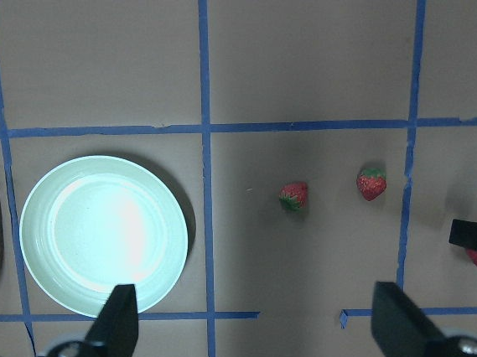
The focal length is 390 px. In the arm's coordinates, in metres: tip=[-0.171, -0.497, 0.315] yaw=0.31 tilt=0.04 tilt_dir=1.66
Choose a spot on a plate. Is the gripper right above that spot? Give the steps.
Plate: at (102, 224)
Spot straight below the gripper: (239, 187)
Gap right in the image ≈ -0.166 m
Gap up in the image ≈ -0.042 m
Image right, in the arm's axes = (cos(yaw), sin(yaw)) = (cos(0.31), sin(0.31)) = (0.952, 0.305)
Image up, in the arm's axes = (-sin(yaw), cos(yaw)) = (-0.305, 0.952)
Move = gap right × image right + gap up × image up = -0.166 × (0.952, 0.305) + (-0.042) × (-0.305, 0.952) = (-0.145, -0.091) m
New position = tip + move = (-0.171, -0.497) + (-0.145, -0.091) = (-0.316, -0.588) m
Length of the move = √((-0.145)² + (-0.091)²) = 0.171 m
Lined up (within 0.02 m)? 0.171 ≥ 0.02, so no
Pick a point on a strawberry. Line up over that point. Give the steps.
Strawberry: at (370, 180)
Spot straight below the gripper: (239, 187)
Gap right in the image ≈ 0.146 m
Gap up in the image ≈ 0.010 m
Image right, in the arm's axes = (cos(yaw), sin(yaw)) = (cos(0.31), sin(0.31)) = (0.952, 0.305)
Image up, in the arm's axes = (-sin(yaw), cos(yaw)) = (-0.305, 0.952)
Move = gap right × image right + gap up × image up = 0.146 × (0.952, 0.305) + 0.010 × (-0.305, 0.952) = (0.136, 0.054) m
New position = tip + move = (-0.171, -0.497) + (0.136, 0.054) = (-0.035, -0.443) m
Length of the move = √(0.136² + 0.054²) = 0.146 m
Lined up before the move (within 0.02 m)? 0.146 ≥ 0.02, so no
